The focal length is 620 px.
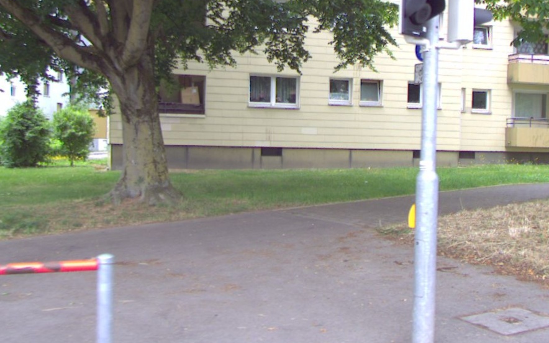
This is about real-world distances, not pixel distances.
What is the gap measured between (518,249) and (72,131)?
1926 cm

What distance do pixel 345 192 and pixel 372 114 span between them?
10169 mm

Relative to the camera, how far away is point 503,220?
938 centimetres

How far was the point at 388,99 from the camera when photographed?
77.1ft

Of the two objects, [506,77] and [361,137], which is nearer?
[361,137]

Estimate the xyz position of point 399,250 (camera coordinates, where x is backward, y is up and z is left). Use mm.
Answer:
(-7981, -969, -1595)

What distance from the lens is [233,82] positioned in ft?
71.5

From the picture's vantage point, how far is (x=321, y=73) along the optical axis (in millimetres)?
22692

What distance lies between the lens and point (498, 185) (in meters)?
16.0

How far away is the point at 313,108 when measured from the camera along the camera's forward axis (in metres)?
22.7

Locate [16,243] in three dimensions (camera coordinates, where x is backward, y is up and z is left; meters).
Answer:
(-8.28, -0.93, 3.50)

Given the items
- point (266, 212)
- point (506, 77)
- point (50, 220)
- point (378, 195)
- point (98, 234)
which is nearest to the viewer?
point (98, 234)

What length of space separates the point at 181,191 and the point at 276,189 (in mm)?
2286

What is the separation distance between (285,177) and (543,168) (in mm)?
9862

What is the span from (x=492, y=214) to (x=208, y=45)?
1053cm

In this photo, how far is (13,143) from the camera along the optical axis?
911 inches

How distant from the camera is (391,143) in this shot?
77.6 feet

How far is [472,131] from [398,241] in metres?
19.1

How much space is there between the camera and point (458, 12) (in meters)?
4.60

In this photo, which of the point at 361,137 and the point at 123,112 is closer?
the point at 123,112

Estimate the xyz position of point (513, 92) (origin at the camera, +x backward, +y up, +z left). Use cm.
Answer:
(-2671, 328, -1027)

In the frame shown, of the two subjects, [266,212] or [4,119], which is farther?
[4,119]

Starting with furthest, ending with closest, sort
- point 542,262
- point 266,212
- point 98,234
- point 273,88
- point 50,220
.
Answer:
point 273,88, point 266,212, point 50,220, point 98,234, point 542,262
